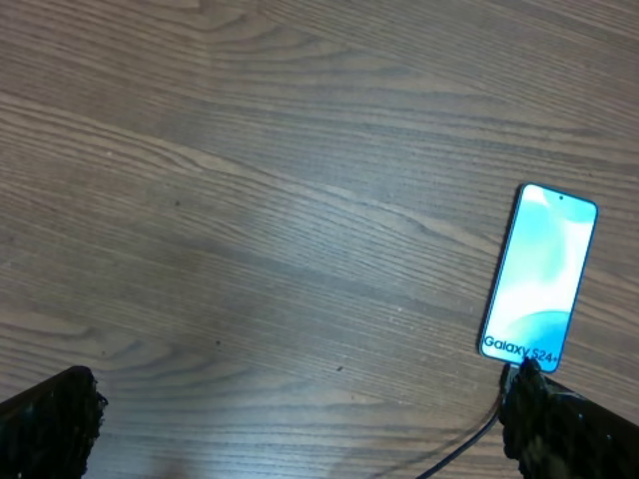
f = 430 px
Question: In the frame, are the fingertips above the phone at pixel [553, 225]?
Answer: No.

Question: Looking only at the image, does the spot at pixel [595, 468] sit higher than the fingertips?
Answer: No.

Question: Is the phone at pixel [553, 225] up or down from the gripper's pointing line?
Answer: Down.

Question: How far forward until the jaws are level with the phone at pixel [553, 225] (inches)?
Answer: 10.9 inches.

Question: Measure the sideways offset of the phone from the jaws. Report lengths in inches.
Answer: Right: 8.5 inches.

